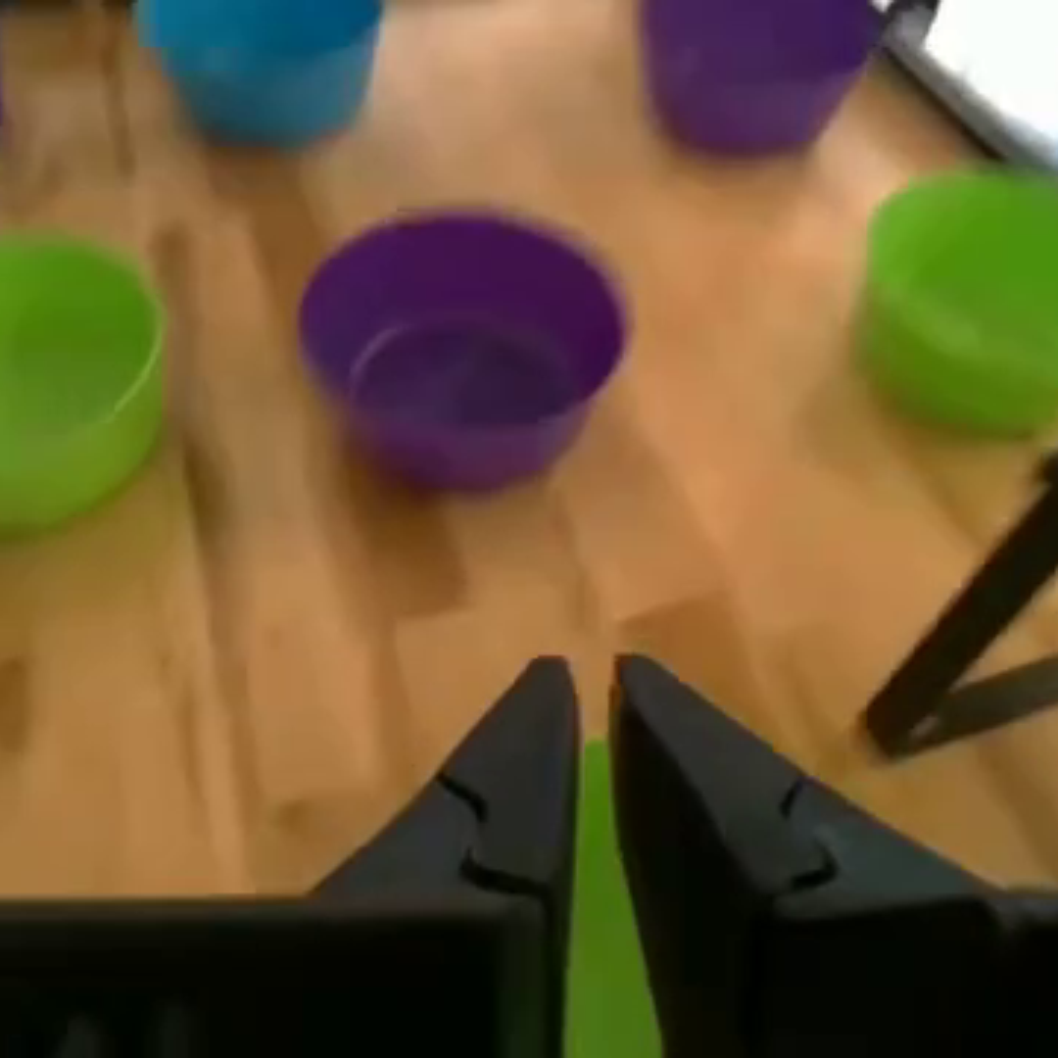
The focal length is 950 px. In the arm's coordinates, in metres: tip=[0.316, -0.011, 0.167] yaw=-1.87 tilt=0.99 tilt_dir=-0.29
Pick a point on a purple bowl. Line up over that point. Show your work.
Purple bowl: at (459, 342)
Where the gripper would land: (557, 1002)
Offset right in the picture: about -0.034 m
Offset up in the picture: about 0.246 m
Picture right, in the arm's axes = (cos(yaw), sin(yaw)) = (cos(-1.87), sin(-1.87)) = (-0.295, -0.956)
Picture up, in the arm's axes = (-sin(yaw), cos(yaw)) = (0.956, -0.295)
Move = offset right * picture right + offset up * picture up = -0.034 * (-0.295, -0.956) + 0.246 * (0.956, -0.295) = (0.245, -0.040) m
Target = tip + move = (0.316, -0.011) + (0.245, -0.040) = (0.561, -0.051) m
Length of the move = sqrt(0.245^2 + (-0.040)^2) = 0.248 m
Lined up already (within 0.02 m)? 0.248 >= 0.02, so no
